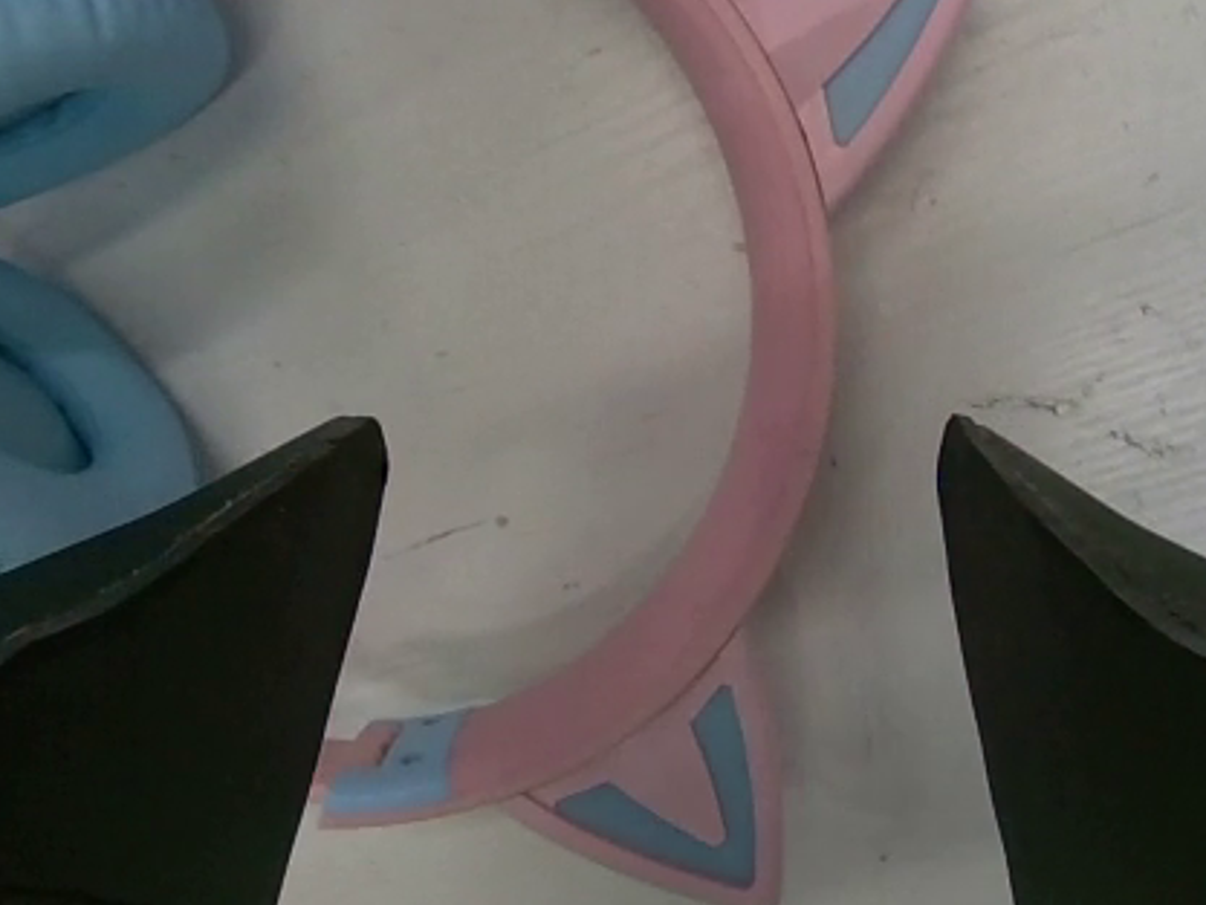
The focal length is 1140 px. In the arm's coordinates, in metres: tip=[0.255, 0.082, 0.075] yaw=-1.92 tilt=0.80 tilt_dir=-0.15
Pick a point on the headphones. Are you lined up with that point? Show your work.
Headphones: at (1, 21)
Where the gripper would land, going straight down: (741, 379)
Error right in the picture ≈ -0.096 m
Error up in the picture ≈ 0.057 m
Picture right, in the arm's axes = (cos(yaw), sin(yaw)) = (cos(-1.92), sin(-1.92)) = (-0.342, -0.940)
Picture up, in the arm's axes = (-sin(yaw), cos(yaw)) = (0.940, -0.342)
Move = error right · picture right + error up · picture up = -0.096 · (-0.342, -0.940) + 0.057 · (0.940, -0.342) = (0.086, 0.071) m
New position = tip + move = (0.255, 0.082) + (0.086, 0.071) = (0.341, 0.153) m
Length of the move = √(0.086² + 0.071²) = 0.112 m
Lined up (within 0.02 m)? 0.112 ≥ 0.02, so no
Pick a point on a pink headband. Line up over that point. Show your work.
Pink headband: at (805, 13)
Where the gripper would land, going straight down: (741, 379)
Error right in the picture ≈ 0.014 m
Error up in the picture ≈ 0.061 m
Picture right, in the arm's axes = (cos(yaw), sin(yaw)) = (cos(-1.92), sin(-1.92)) = (-0.342, -0.940)
Picture up, in the arm's axes = (-sin(yaw), cos(yaw)) = (0.940, -0.342)
Move = error right · picture right + error up · picture up = 0.014 · (-0.342, -0.940) + 0.061 · (0.940, -0.342) = (0.053, -0.034) m
New position = tip + move = (0.255, 0.082) + (0.053, -0.034) = (0.308, 0.048) m
Length of the move = √(0.053² + (-0.034)²) = 0.063 m
Lined up to begin with (within 0.02 m)? 0.063 ≥ 0.02, so no
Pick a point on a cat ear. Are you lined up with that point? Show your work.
Cat ear: at (678, 808)
Where the gripper would land, going straight down: (741, 379)
Error right in the picture ≈ -0.006 m
Error up in the picture ≈ -0.071 m
Picture right, in the arm's axes = (cos(yaw), sin(yaw)) = (cos(-1.92), sin(-1.92)) = (-0.342, -0.940)
Picture up, in the arm's axes = (-sin(yaw), cos(yaw)) = (0.940, -0.342)
Move = error right · picture right + error up · picture up = -0.006 · (-0.342, -0.940) + (-0.071) · (0.940, -0.342) = (-0.065, 0.030) m
New position = tip + move = (0.255, 0.082) + (-0.065, 0.030) = (0.190, 0.112) m
Length of the move = √((-0.065)² + 0.030²) = 0.072 m
Lined up (within 0.02 m)? 0.072 ≥ 0.02, so no
